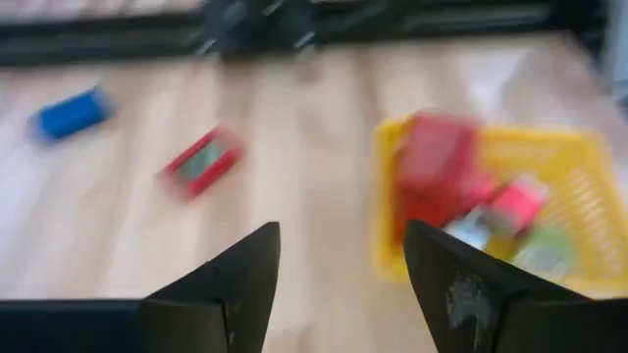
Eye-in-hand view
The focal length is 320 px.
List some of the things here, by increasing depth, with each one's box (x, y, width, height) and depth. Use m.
red box: [395, 113, 83, 124]; 0.191 m
red rectangular box: [396, 113, 81, 80]; 0.197 m
light green object: [512, 225, 63, 55]; 0.205 m
yellow plastic basket: [374, 121, 254, 176]; 0.216 m
white object: [444, 207, 47, 43]; 0.219 m
light green object: [179, 139, 44, 41]; 0.280 m
red box: [160, 127, 82, 71]; 0.290 m
blue cylinder: [34, 87, 77, 53]; 0.310 m

